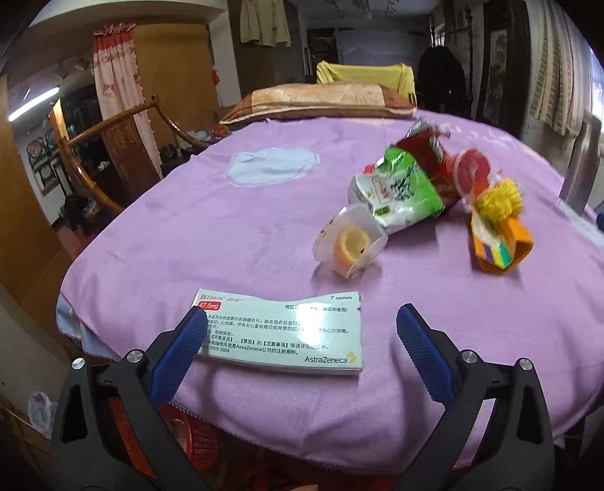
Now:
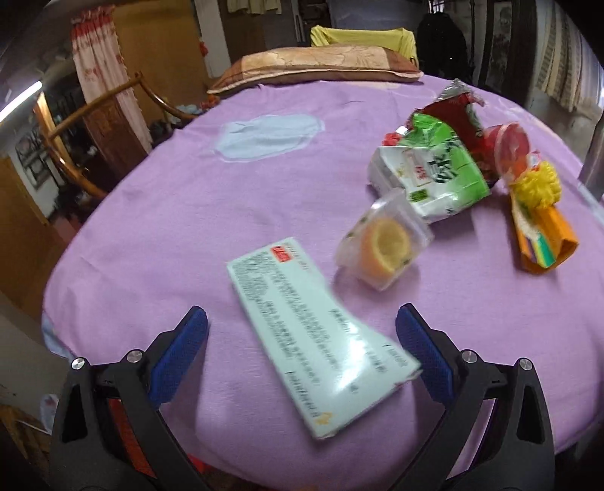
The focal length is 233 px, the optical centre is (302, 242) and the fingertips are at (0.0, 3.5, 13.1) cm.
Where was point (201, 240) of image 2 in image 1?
[215, 242]
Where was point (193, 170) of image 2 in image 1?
[208, 189]
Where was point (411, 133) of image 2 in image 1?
[382, 164]
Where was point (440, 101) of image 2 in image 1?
[410, 136]
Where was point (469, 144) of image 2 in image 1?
[432, 170]
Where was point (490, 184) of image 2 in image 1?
[449, 201]
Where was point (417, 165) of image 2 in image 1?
[382, 188]
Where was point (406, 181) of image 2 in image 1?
[373, 200]
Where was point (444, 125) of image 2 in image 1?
[408, 155]
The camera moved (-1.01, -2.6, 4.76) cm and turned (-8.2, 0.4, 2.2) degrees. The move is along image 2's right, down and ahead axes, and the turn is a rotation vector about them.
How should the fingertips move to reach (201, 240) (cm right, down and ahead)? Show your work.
Same point in image 1: (215, 242)
Lens distortion: small
With the camera's turn undone = (215, 242) rotated by (8.2, -0.4, -2.2) degrees = (212, 212)
Parallax in y = 212 - 240 = -28 px
Pixels from centre = 212 - 242 = -30 px
Depth = (focal length * move down - pixels from centre * move ahead) / parallax = (233 * (-2.6) - (-30) * 4.76) / (-28) = (-605.8 - (-142.8)) / (-28) = -463 / (-28) = 16.5 cm
Right of the camera: about -7.7 cm
Down from the camera: about -0.1 cm
From the fingertips = (right, down, depth) - fingertips = (-7.7, -0.1, 16.5) - (0.0, 3.5, 13.1) = (-7.7, -3.6, 3.4) cm
Between the fingers? no
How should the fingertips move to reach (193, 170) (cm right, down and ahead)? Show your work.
Same point in image 1: (208, 189)
Lens distortion: too large to triangulate
Depth: about 24.5 cm
Right of the camera: about -12.9 cm
Down from the camera: about -8.5 cm
From the fingertips = (right, down, depth) - fingertips = (-12.9, -8.5, 24.5) - (0.0, 3.5, 13.1) = (-12.9, -12.0, 11.4) cm
Between the fingers? no
